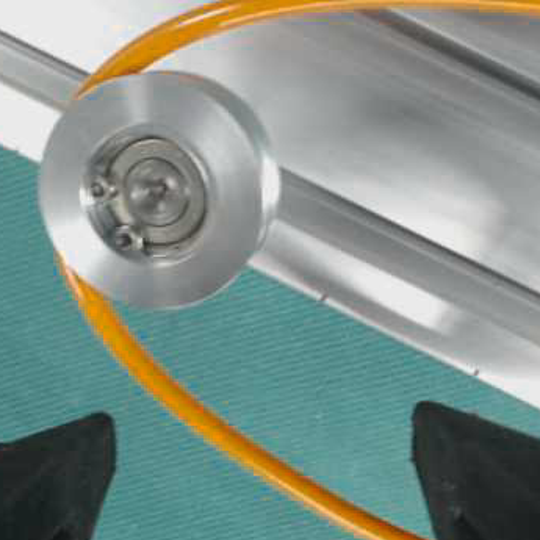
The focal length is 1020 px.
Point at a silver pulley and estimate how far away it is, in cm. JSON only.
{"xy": [158, 179], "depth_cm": 14.1}
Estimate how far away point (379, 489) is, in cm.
22.6
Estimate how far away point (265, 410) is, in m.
0.220
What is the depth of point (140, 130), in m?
0.138
